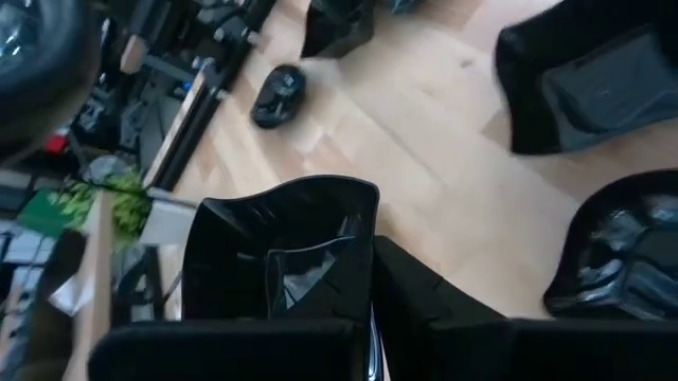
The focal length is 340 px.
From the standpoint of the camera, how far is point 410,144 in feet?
0.904

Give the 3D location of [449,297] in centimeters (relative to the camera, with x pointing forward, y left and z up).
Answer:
(6.6, -2.1, -2.0)

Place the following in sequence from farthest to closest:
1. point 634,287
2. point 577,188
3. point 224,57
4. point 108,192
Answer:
1. point 224,57
2. point 108,192
3. point 577,188
4. point 634,287

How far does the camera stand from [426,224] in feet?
0.810

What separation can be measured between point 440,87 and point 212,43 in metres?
0.431

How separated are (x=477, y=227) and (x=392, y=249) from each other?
146 mm

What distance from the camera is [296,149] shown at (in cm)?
39.3

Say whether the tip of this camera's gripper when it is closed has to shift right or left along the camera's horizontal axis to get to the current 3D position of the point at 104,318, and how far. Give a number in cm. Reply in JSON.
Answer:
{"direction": "left", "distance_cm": 20.8}

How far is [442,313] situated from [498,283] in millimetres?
164

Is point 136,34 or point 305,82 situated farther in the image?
point 136,34

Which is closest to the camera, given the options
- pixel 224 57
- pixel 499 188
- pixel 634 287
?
pixel 634 287

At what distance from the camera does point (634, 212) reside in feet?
0.481

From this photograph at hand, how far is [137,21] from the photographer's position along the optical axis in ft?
1.538

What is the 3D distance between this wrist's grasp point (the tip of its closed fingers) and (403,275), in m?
0.033

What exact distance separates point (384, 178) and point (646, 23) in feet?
0.594

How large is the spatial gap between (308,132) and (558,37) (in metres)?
0.251

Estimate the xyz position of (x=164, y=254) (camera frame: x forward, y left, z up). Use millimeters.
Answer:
(606, 314, -108)

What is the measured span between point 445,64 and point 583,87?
0.105 meters

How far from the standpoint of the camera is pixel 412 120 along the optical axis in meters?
0.281

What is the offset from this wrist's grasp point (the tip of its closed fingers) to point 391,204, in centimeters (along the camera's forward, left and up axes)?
(16.5, -3.0, 1.0)

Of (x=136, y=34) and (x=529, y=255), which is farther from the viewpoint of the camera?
(x=136, y=34)

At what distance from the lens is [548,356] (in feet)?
0.118

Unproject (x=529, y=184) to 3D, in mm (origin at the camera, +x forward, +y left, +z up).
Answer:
(204, -112, 6)

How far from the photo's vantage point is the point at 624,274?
146 millimetres

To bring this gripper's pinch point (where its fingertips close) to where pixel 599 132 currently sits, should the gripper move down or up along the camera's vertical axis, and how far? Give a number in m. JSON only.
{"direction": "up", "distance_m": 0.052}

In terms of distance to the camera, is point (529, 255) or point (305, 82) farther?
point (305, 82)

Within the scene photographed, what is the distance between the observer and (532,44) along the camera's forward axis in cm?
19.6
